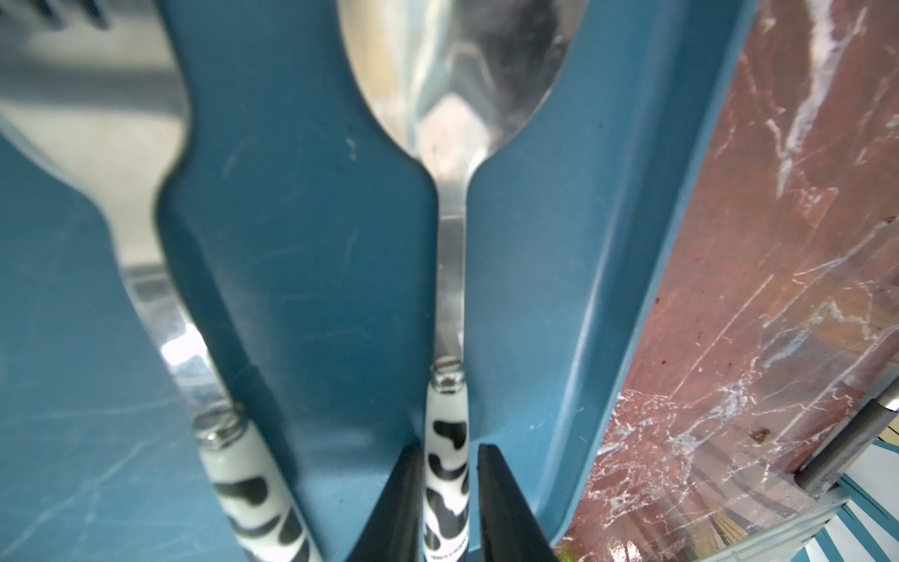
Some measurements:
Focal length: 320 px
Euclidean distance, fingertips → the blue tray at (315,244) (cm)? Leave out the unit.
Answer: 7.2
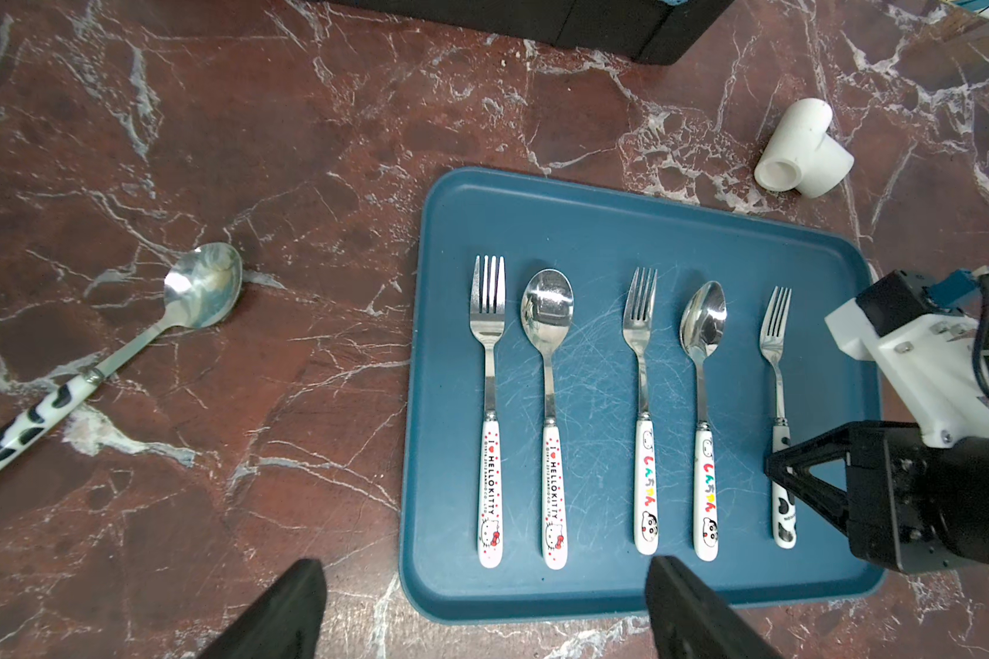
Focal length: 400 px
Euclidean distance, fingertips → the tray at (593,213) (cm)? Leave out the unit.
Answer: 25.7
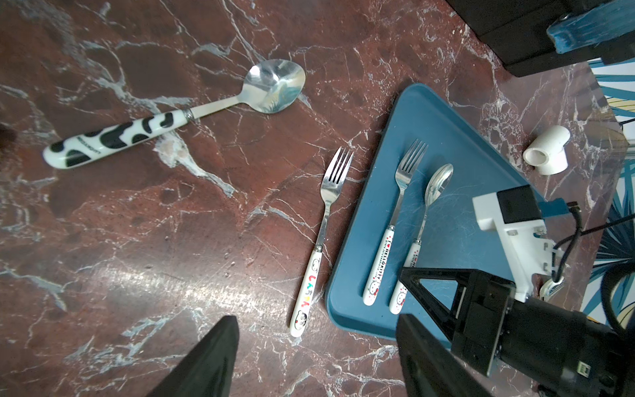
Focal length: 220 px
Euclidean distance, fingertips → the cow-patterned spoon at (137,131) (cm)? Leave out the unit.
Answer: 16.4
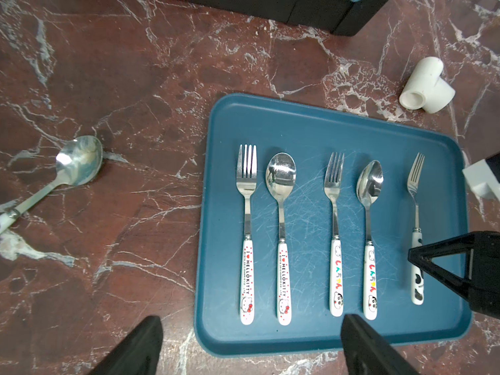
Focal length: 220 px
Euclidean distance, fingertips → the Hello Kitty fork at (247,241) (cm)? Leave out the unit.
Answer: 14.7
